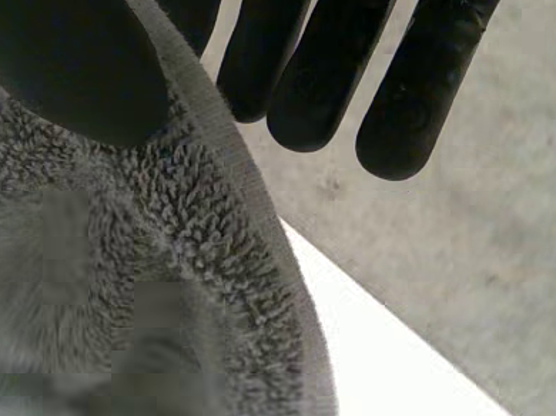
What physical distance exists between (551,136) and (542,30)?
0.361 feet

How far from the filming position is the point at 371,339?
609 mm

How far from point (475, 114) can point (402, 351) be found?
0.269 metres

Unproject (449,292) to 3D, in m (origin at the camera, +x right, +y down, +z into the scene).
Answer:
(0.197, 0.097, 0.682)

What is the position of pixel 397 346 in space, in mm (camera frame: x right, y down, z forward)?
(126, 148, 631)

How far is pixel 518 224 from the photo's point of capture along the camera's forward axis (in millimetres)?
643

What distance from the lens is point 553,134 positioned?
0.613 metres

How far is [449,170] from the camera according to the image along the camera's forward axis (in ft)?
2.148

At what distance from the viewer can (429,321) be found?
696mm

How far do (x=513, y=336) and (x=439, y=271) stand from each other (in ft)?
0.342

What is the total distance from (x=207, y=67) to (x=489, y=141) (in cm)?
35.6

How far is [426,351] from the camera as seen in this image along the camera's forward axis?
668mm

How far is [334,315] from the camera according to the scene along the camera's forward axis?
60.6 cm

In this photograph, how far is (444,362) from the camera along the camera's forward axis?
26.53 inches

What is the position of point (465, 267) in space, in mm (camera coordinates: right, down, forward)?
(211, 66, 670)

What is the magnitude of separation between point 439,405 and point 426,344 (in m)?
0.101

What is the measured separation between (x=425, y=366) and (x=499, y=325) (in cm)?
10.5

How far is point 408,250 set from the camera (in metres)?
0.688
